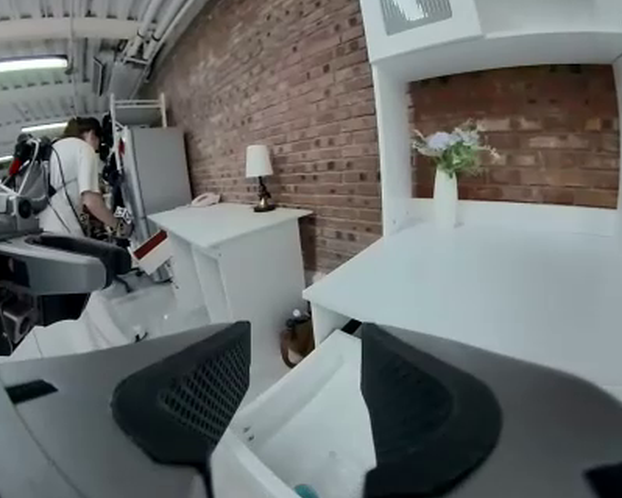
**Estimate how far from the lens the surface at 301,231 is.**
140.6 cm

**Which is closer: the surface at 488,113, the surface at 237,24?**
The surface at 488,113

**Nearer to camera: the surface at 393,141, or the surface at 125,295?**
The surface at 393,141

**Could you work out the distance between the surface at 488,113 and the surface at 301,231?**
109.4 cm

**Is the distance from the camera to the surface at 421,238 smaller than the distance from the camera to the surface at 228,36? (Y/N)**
Y

